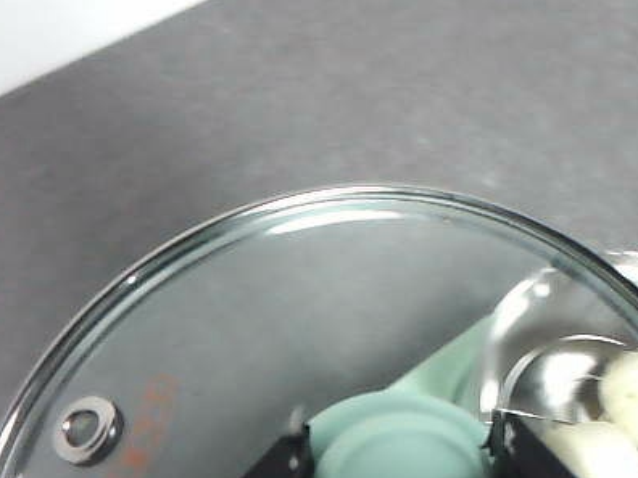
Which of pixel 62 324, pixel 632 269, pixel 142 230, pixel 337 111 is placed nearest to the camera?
pixel 632 269

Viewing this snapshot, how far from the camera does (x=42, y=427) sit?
0.487 ft

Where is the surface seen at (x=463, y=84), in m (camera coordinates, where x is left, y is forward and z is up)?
(-0.118, 0.595, 0.127)

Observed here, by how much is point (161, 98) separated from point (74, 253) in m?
0.144

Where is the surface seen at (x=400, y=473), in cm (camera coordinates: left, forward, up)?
(-1.1, 10.2, -3.3)

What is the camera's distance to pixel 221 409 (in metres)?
0.155

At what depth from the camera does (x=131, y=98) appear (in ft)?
1.951

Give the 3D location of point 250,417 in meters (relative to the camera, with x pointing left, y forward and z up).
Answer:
(0.014, 0.155, -0.038)

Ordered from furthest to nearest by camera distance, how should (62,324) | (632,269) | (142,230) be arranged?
(142,230) → (62,324) → (632,269)

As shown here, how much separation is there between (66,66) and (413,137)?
0.912 ft

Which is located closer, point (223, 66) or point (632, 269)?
point (632, 269)

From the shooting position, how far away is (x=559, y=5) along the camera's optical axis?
635 mm

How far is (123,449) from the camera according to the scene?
148 mm

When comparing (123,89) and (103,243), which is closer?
(103,243)

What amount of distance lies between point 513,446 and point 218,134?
19.63 inches

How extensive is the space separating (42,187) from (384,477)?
1.651 ft

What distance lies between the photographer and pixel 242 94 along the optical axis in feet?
1.957

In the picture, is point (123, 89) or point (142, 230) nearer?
point (142, 230)

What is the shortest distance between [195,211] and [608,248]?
0.990ft

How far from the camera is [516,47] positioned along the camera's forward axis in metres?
0.613

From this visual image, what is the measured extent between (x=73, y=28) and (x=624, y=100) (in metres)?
0.436

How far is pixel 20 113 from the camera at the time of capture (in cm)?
59.0

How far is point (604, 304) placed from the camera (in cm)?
16.6
